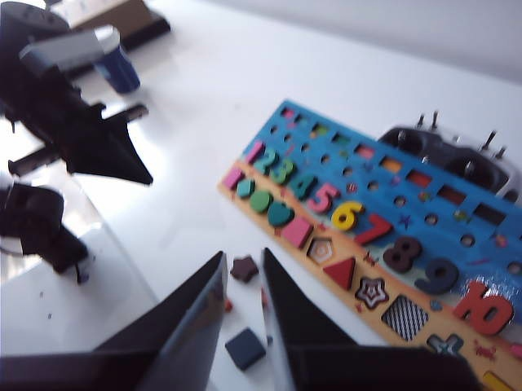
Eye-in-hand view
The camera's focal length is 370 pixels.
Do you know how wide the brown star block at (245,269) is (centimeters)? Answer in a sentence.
That'd be about 2.6 cm.
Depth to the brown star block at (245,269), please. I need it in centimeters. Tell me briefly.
Roughly 39.4 cm from the viewpoint.
